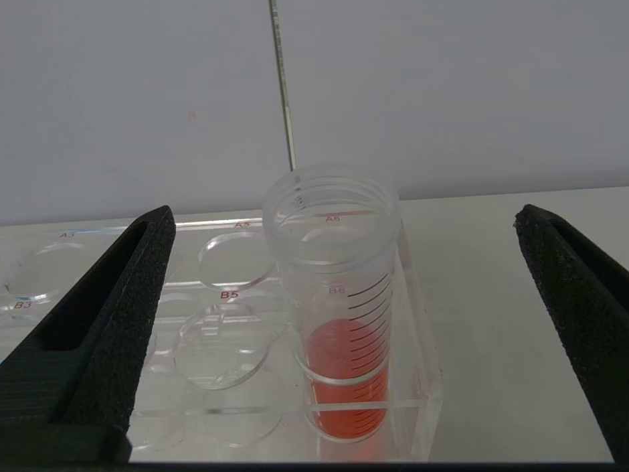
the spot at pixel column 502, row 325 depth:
23.3 centimeters
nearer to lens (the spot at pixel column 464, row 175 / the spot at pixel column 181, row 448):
The spot at pixel column 181, row 448
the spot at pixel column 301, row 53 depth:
24.2 centimeters
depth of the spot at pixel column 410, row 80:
25.4 centimeters
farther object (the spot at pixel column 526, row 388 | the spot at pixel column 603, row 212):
The spot at pixel column 603, row 212
